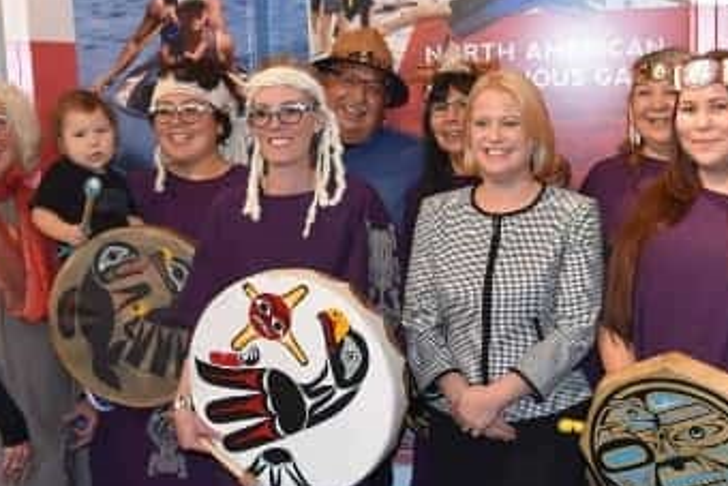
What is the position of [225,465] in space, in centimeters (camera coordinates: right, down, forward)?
(-32, 52, 285)

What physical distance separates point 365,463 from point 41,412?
1002mm

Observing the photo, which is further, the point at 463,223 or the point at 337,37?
the point at 337,37

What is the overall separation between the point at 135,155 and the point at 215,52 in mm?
463

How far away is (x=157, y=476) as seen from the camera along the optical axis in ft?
11.4

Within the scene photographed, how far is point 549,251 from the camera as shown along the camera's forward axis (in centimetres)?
273

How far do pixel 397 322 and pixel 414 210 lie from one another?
2.08ft

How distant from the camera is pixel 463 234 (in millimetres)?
2815

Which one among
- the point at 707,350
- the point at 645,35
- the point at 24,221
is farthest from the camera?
the point at 645,35

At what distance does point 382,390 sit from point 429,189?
102 centimetres

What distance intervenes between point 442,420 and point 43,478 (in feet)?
3.58

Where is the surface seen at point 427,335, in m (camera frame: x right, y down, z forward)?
(0.15, 0.21, 2.83)

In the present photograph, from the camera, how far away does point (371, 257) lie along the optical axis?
2.91m

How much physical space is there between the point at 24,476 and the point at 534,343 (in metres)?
1.38

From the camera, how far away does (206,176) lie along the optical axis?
136 inches

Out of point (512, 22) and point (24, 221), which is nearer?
point (24, 221)

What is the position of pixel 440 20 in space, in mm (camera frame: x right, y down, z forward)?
(246, -714, 4010)

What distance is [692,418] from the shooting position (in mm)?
2434

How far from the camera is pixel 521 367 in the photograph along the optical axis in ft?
8.83

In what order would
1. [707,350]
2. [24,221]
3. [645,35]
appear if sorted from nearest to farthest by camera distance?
[707,350]
[24,221]
[645,35]

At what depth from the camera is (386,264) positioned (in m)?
2.96

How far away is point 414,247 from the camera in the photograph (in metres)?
2.94

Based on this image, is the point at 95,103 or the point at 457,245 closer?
the point at 457,245
